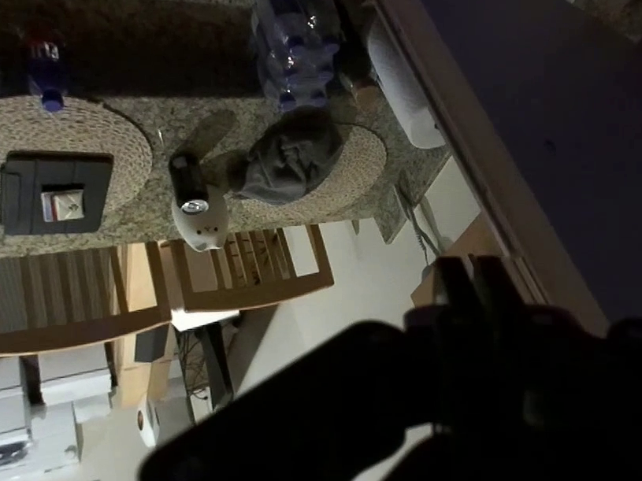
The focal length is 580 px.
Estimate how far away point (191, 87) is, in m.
1.059
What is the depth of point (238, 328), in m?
2.951
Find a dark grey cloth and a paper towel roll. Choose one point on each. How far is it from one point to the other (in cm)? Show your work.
Dark grey cloth: at (291, 157), depth ≈ 121.3 cm
Paper towel roll: at (421, 138), depth ≈ 115.5 cm
Difference across the image ≈ 26.8 cm
Depth difference = 121.3 - 115.5 = 5.8 cm
Total distance = sqrt(difference across the image^2 + depth difference^2) = sqrt(26.8^2 + 5.8^2) = 27.4 cm
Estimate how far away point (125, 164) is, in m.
1.130
